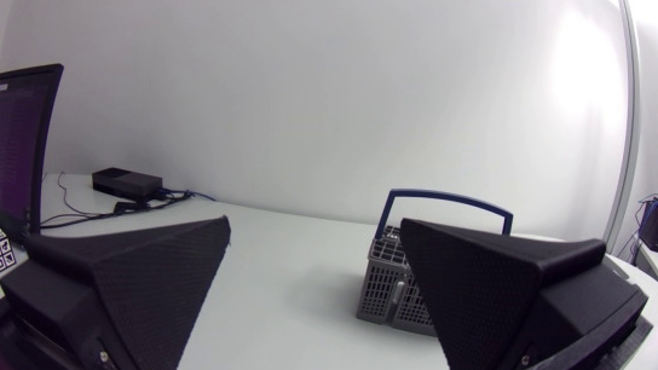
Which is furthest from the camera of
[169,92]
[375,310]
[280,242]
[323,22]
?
[169,92]

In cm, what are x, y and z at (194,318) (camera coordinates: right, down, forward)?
(-4.3, 4.6, 7.5)

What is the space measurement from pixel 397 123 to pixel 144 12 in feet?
3.15

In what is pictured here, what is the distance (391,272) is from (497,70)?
0.75 meters

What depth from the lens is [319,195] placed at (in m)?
0.83

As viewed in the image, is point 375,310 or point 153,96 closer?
point 375,310

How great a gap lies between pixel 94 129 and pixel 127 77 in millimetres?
276

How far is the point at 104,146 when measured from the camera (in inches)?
31.29

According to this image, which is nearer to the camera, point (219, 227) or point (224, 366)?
point (219, 227)

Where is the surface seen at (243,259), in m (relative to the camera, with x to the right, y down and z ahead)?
(-0.174, 0.158, 0.537)

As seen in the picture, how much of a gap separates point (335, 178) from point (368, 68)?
1.103 feet

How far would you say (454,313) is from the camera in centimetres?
6.9

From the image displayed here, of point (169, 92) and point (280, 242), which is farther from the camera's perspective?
point (169, 92)

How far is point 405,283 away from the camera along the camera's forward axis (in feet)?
1.21

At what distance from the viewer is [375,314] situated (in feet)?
1.31

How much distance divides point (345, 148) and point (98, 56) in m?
1.03

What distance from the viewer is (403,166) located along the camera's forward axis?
799 millimetres

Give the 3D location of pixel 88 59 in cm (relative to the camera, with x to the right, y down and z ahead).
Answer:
(-97.5, -47.8, 70.0)

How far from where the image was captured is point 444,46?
2.295ft

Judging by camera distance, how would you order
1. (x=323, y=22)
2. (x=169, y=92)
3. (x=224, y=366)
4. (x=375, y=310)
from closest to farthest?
(x=224, y=366) < (x=375, y=310) < (x=323, y=22) < (x=169, y=92)

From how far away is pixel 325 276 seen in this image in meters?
0.53

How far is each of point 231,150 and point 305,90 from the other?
29.0 cm

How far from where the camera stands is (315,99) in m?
0.75
